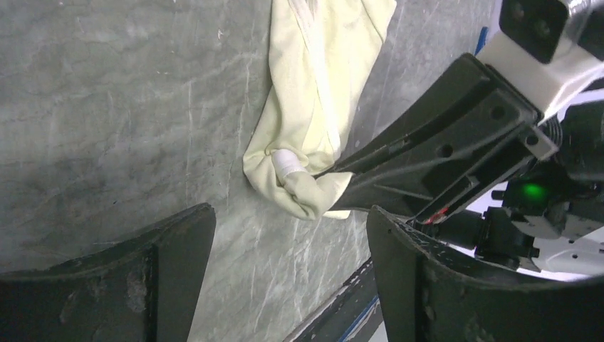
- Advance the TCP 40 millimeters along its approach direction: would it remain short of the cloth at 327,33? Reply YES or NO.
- YES
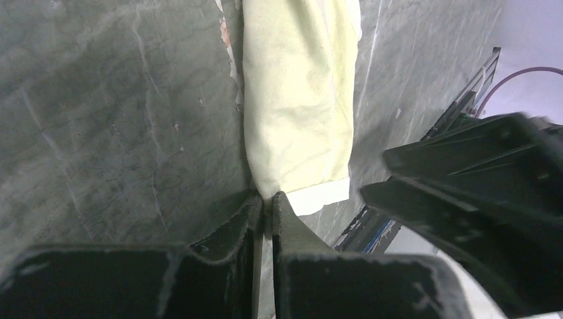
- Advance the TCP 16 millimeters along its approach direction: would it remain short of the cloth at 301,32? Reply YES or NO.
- YES
